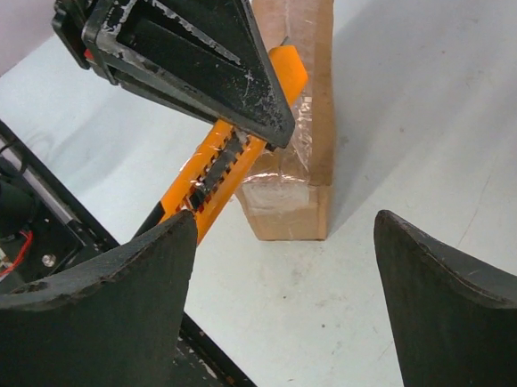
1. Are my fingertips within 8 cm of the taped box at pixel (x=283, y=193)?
No.
